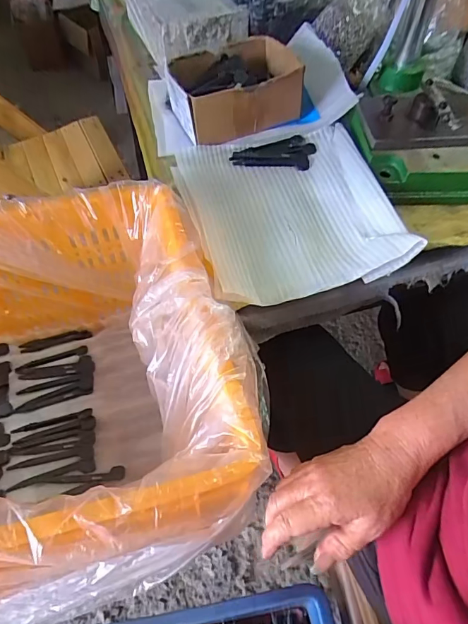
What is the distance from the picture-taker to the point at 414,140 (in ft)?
1.637

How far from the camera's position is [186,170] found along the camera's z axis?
0.546 m

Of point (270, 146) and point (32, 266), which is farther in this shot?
point (270, 146)

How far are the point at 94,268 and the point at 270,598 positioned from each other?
0.421m

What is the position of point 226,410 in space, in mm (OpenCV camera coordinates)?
(-6, 77, 326)

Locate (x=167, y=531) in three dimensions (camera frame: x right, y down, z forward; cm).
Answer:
(-4.7, 15.4, 28.6)

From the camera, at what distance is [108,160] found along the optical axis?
37.76 inches

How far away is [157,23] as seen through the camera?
0.622m

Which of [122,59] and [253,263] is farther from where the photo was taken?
[122,59]

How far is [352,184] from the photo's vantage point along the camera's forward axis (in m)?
0.511

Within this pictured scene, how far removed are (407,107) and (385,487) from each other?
441 millimetres

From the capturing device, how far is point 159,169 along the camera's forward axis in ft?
1.874

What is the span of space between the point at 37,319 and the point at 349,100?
0.505 m

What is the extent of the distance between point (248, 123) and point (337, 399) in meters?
0.383

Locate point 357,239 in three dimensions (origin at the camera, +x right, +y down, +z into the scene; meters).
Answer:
(0.132, -0.076, 0.460)

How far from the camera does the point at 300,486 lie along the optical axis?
0.325 metres

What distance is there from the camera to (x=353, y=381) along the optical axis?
527 millimetres

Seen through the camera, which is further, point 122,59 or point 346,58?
point 122,59

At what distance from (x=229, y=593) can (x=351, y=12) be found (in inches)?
36.14

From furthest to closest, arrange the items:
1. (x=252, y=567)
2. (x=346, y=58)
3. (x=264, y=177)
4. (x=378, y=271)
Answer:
(x=252, y=567) > (x=346, y=58) > (x=264, y=177) > (x=378, y=271)

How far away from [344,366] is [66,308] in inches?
14.88

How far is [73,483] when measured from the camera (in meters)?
0.470

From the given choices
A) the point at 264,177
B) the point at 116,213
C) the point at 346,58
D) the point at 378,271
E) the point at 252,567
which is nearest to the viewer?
the point at 378,271
